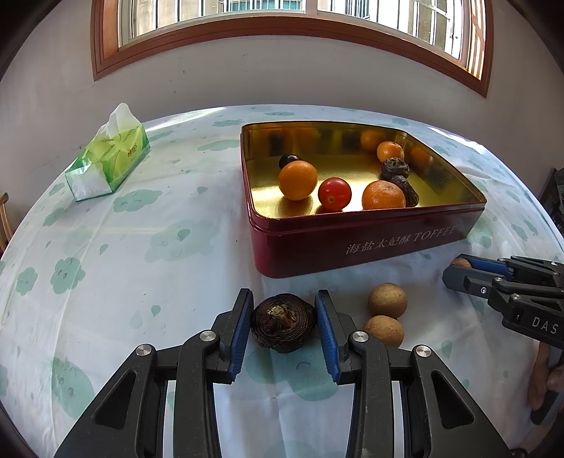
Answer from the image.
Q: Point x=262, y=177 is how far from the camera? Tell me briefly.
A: In camera coordinates, point x=262, y=177 has a depth of 0.231m.
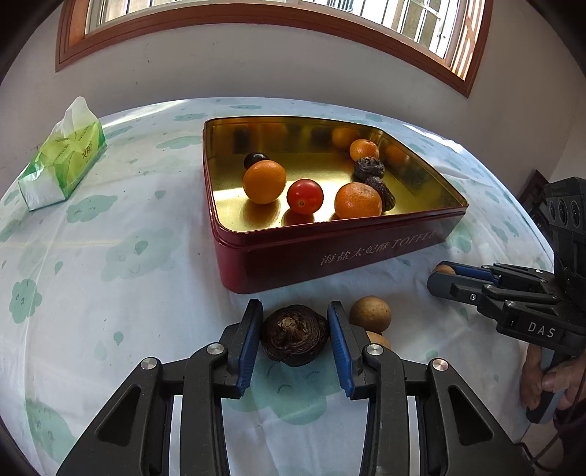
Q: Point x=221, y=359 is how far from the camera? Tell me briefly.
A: In camera coordinates, point x=221, y=359 has a depth of 0.073m.
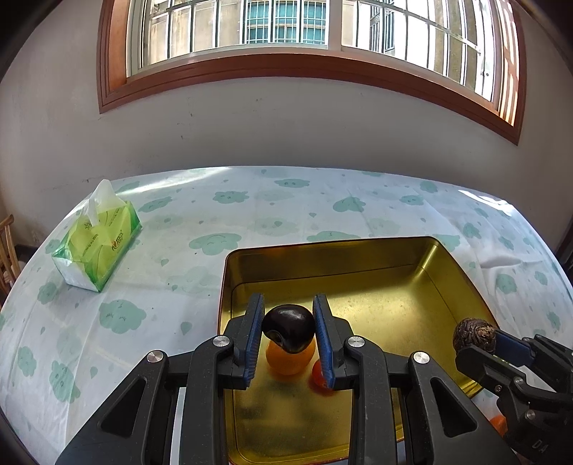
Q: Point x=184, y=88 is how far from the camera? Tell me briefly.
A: In camera coordinates, point x=184, y=88 has a depth of 0.444m.
